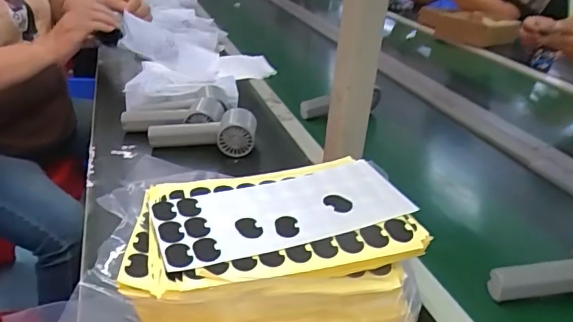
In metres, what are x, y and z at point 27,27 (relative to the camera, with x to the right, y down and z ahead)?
(-0.562, -0.291, 1.052)

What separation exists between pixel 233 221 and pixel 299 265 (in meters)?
0.08

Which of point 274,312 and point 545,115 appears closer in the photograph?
point 274,312

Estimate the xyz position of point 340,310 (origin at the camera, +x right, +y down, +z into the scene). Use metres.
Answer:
(0.044, 0.121, 0.394)

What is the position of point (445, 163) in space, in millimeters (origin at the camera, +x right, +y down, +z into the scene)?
(298, 4, 905)

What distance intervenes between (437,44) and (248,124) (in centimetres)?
121.1

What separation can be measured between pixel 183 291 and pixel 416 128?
2.245 ft

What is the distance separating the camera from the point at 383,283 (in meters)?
0.38

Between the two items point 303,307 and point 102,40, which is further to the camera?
point 102,40

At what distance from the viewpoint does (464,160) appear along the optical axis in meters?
0.88

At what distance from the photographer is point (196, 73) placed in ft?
3.69

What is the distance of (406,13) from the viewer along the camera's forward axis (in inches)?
90.63

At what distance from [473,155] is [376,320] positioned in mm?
546

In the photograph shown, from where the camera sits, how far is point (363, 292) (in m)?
0.38

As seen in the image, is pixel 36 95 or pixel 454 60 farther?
pixel 454 60

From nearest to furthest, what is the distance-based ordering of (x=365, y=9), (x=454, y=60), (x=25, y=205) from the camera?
(x=365, y=9) < (x=25, y=205) < (x=454, y=60)

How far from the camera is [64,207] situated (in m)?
1.00

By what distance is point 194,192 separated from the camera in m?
0.46

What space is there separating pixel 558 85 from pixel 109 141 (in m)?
1.28

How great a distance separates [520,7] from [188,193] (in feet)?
6.21

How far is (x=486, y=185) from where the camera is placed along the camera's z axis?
0.83 metres

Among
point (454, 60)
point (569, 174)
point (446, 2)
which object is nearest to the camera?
point (569, 174)

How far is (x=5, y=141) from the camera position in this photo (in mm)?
1100
